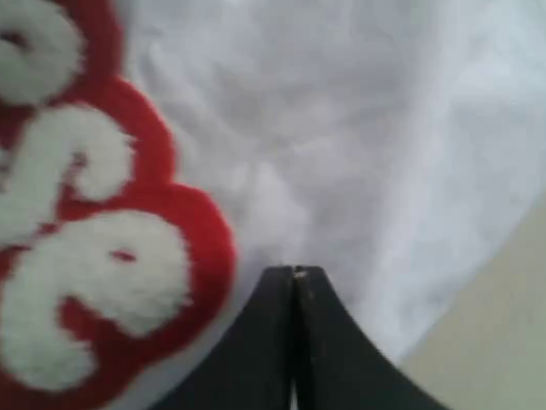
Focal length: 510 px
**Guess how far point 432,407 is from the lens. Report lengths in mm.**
67

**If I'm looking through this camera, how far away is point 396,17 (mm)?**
168

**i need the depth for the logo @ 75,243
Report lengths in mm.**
133

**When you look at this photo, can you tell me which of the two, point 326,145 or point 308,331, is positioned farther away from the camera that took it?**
point 326,145

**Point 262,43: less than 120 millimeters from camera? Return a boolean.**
false

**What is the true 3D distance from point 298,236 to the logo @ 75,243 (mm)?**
63

